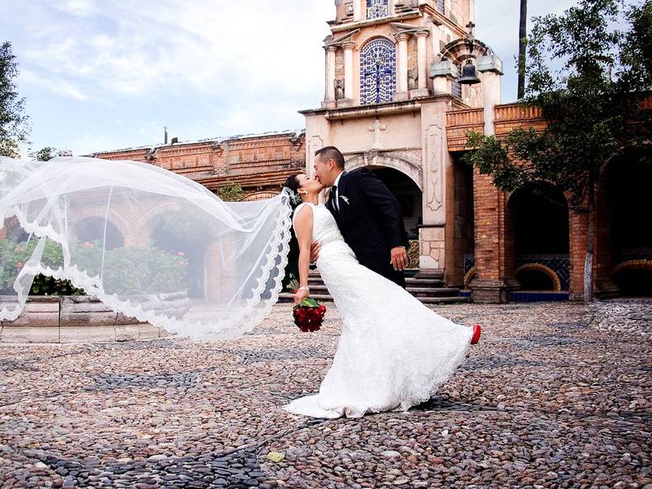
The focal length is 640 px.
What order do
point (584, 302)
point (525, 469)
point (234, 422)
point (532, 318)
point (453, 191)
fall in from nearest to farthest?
point (525, 469), point (234, 422), point (532, 318), point (584, 302), point (453, 191)

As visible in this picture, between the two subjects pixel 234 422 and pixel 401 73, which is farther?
pixel 401 73

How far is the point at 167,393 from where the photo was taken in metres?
5.72

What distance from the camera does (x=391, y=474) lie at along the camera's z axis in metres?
3.50

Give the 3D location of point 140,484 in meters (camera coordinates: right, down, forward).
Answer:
(-0.97, 1.25, 3.35)

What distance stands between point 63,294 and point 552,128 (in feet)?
38.3

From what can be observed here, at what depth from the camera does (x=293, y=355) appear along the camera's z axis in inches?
317

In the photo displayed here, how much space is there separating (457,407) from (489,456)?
129 cm

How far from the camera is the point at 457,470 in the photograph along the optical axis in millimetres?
3537

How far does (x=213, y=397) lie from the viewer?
219 inches

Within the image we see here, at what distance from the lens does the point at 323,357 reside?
7863mm

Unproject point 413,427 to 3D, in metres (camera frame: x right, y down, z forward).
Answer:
(0.58, 1.21, 4.29)

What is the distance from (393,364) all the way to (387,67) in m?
17.2

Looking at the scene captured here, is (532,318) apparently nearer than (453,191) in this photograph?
Yes

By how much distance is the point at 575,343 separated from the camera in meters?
8.97

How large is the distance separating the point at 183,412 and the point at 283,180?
17.2 meters

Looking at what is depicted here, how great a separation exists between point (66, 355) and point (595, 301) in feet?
42.8

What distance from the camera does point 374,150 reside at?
20003 mm

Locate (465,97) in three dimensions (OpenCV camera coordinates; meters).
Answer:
(4.61, -4.86, 21.26)

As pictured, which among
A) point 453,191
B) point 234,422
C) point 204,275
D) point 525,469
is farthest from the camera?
point 453,191

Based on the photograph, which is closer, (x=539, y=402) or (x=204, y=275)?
(x=539, y=402)

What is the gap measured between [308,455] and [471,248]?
17.6m

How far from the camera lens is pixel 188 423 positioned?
4644 millimetres
